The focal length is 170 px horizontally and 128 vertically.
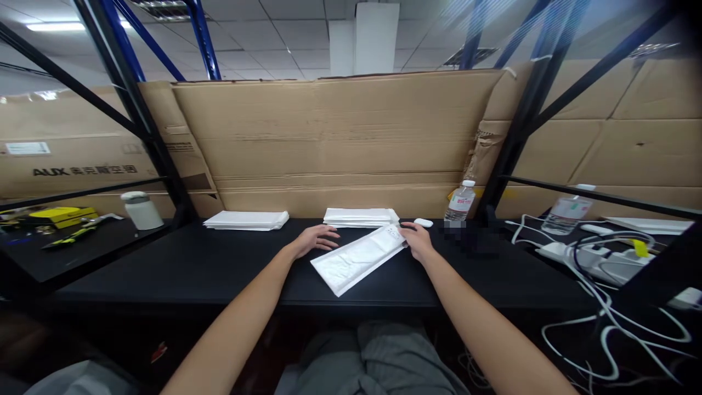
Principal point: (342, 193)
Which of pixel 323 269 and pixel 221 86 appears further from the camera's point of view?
pixel 221 86

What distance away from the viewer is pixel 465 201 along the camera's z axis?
0.56 meters

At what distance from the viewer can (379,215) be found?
1.898 ft

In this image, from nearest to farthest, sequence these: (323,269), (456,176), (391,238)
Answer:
(323,269)
(391,238)
(456,176)

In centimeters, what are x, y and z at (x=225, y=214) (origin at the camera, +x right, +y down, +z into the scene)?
(-42.8, 10.0, 61.9)

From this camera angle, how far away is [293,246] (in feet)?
1.29

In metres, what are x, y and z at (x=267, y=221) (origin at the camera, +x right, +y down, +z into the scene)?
(-0.252, 0.125, 0.575)

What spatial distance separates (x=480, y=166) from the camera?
22.42 inches

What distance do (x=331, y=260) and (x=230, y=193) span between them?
52.7 centimetres

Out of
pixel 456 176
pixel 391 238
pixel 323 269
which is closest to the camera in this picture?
pixel 323 269

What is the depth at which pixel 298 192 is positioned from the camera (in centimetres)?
65.1

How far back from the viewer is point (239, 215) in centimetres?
60.6

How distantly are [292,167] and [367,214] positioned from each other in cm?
34.5

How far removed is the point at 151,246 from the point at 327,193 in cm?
66.7

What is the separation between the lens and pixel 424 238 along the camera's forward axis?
0.41 meters

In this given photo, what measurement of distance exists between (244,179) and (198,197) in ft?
0.69

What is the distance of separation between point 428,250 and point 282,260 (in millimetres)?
323

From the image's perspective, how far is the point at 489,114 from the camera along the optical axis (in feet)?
1.64

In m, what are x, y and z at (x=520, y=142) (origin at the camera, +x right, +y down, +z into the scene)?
(0.547, -0.206, 0.515)

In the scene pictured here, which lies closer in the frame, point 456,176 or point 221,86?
point 221,86

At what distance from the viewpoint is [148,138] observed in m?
0.52

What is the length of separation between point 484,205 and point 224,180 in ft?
3.18

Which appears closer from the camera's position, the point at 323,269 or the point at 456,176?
the point at 323,269
